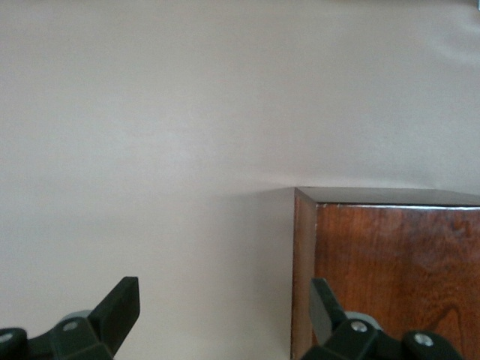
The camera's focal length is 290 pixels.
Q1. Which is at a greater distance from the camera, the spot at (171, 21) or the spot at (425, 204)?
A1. The spot at (171, 21).

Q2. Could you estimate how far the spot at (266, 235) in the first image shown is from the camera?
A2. Around 55.3 cm.

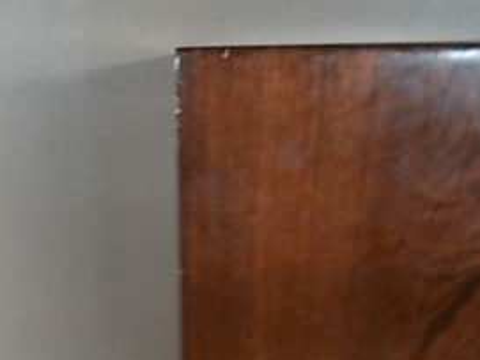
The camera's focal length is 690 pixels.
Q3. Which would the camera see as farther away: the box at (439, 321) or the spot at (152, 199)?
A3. The spot at (152, 199).

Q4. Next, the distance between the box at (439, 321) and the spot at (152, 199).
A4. Around 26.7 cm.

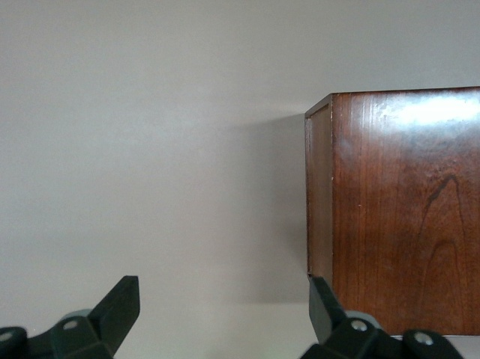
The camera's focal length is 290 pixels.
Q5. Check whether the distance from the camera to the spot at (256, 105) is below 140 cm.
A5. Yep.

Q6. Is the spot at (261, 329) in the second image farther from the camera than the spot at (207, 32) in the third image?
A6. Nope.

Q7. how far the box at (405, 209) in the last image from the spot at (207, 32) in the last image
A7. Around 48.9 cm.

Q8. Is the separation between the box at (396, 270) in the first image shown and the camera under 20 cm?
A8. Nope.

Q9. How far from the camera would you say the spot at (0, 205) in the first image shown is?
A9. Around 58.4 cm.

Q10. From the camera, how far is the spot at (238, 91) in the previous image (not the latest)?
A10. Around 34.2 cm.

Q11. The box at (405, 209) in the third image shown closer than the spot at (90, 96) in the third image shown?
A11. Yep.

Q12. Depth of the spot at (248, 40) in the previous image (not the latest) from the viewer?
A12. Around 54.7 cm.

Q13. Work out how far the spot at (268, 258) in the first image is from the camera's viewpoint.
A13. Around 55.6 cm.

